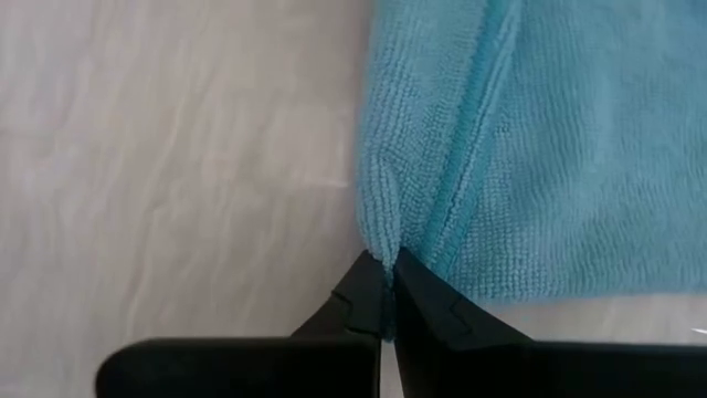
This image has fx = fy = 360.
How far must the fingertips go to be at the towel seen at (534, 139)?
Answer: The towel seen at (534, 139) sits 64 millimeters from the gripper's fingertips.
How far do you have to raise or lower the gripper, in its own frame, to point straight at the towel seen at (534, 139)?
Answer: The up/down offset of the towel seen at (534, 139) from the tool axis, in the end effector's frame, is 33 millimeters up.
